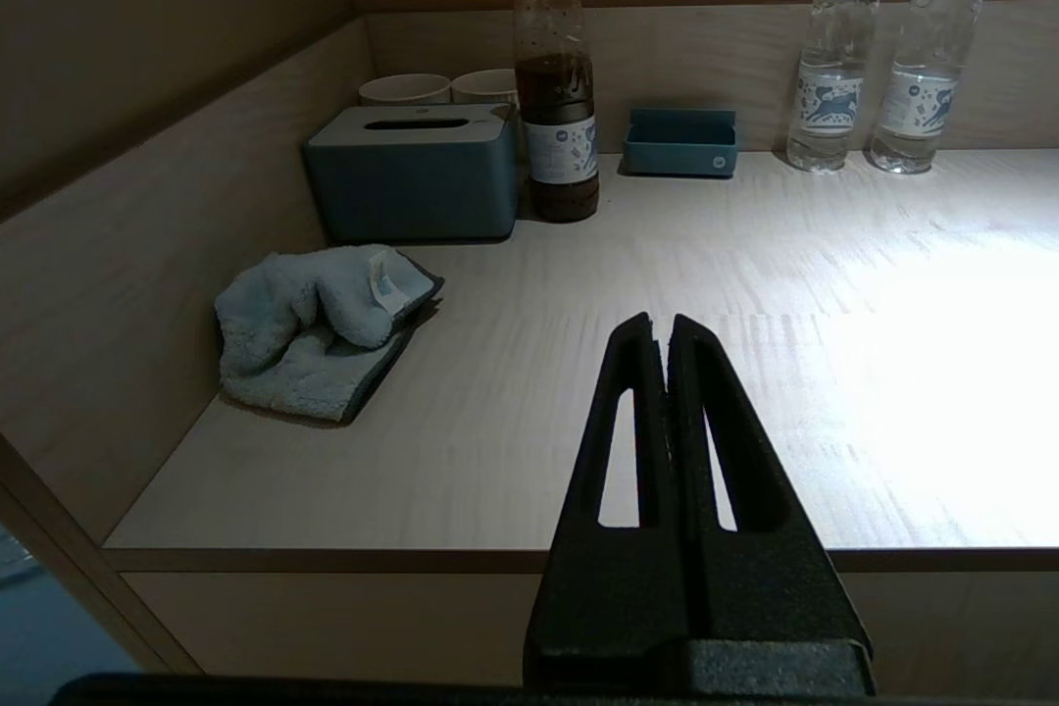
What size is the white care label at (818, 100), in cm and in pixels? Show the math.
True span ≈ 6.0 cm
Edge pixels: (795, 97), (857, 106)
Span in the image = sqrt((857 - 795)^2 + (106 - 97)^2) = 63 px
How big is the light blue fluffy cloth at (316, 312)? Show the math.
True span ≈ 12.2 cm
Edge pixels: (255, 406), (360, 246)
Span in the image = sqrt((360 - 255)^2 + (406 - 246)^2) = 191 px
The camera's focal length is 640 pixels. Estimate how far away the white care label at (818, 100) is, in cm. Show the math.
Depth = focal length * true span / span in the image = 640 * 6.0 / 63 = 61.0 cm
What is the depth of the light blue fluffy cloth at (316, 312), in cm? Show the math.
Depth = focal length * true span / span in the image = 640 * 12.2 / 191 = 40.9 cm
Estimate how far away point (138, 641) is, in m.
0.351
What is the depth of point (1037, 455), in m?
0.349
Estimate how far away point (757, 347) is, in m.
0.428
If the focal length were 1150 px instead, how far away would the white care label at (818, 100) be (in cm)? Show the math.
Depth = focal length * true span / span in the image = 1150 * 6.0 / 63 = 109.5 cm
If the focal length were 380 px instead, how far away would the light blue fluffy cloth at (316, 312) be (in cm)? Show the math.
Depth = focal length * true span / span in the image = 380 * 12.2 / 191 = 24.3 cm
